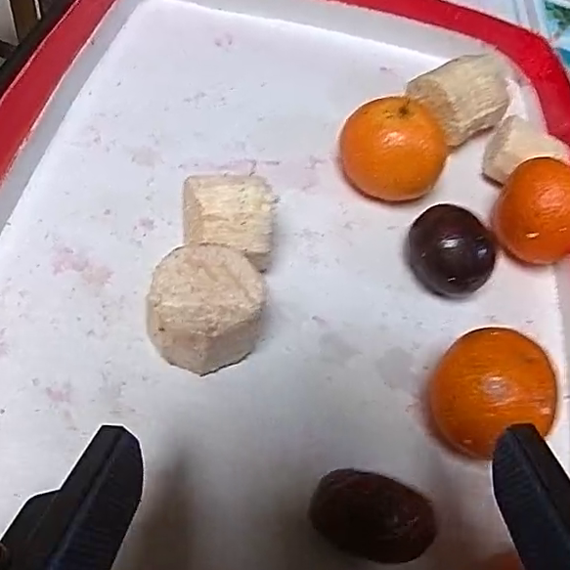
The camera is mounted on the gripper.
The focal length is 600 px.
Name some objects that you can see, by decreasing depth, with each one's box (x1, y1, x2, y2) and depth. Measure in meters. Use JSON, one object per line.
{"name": "white yam chunk", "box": [406, 53, 509, 149], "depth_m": 0.219}
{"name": "dark purple grape", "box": [407, 204, 497, 297], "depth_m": 0.180}
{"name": "white yam chunk", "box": [183, 174, 276, 271], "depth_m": 0.166}
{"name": "white yam chunk", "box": [147, 244, 266, 375], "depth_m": 0.151}
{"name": "dark purple grape", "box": [309, 469, 437, 564], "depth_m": 0.134}

